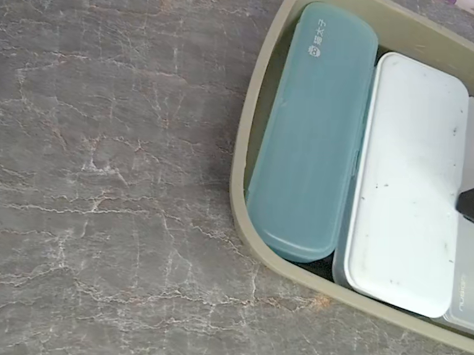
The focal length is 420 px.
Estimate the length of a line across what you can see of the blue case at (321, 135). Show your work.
Actual size ≈ 7.8 cm
Edge pixels: (269, 120), (359, 147)
Size in the image = √((359 - 269)² + (147 - 120)²) = 94 px
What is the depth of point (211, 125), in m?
0.365
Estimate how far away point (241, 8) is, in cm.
40.4
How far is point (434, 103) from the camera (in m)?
0.364
